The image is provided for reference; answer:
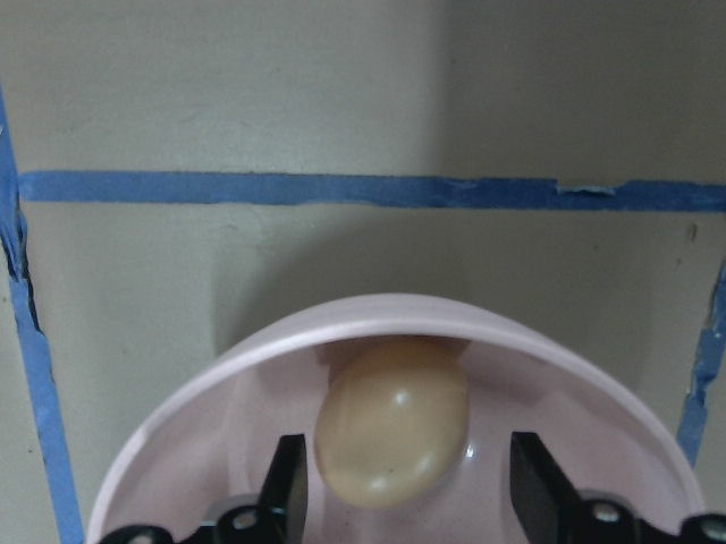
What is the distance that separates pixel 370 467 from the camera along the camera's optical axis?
0.505ft

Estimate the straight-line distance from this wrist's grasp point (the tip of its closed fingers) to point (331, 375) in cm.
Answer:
3.8

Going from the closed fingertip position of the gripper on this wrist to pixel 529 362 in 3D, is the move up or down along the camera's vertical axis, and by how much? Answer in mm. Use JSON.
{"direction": "up", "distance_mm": 31}

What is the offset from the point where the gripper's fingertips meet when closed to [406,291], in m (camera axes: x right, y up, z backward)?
(0.001, 0.051, -0.017)

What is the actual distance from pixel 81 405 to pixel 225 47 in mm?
134

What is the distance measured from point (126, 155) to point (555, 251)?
0.461 ft

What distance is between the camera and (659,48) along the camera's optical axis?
155 mm

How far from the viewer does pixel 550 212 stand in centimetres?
17.0

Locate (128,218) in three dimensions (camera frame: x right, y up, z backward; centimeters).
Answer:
(-7.6, 1.8, -16.9)

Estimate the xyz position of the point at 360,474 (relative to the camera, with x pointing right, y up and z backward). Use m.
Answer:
(-0.002, -0.059, -0.155)

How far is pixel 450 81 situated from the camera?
0.157m

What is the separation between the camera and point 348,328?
10.4 centimetres

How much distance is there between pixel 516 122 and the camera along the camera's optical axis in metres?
0.161

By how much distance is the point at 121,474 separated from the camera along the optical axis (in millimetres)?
114

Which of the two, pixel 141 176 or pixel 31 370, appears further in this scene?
pixel 31 370

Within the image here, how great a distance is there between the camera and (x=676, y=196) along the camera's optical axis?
0.555 ft

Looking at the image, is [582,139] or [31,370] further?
[31,370]

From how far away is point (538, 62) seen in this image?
0.512ft

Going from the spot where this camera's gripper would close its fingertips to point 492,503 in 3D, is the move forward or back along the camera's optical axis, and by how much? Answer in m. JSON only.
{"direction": "forward", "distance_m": 0.028}

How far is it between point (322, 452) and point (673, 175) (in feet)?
0.463

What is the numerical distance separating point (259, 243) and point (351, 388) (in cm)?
5.5

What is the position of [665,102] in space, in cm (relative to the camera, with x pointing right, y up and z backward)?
(9.1, 5.2, -16.0)

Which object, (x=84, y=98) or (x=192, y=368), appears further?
(x=192, y=368)

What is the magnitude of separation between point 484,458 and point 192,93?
155 millimetres
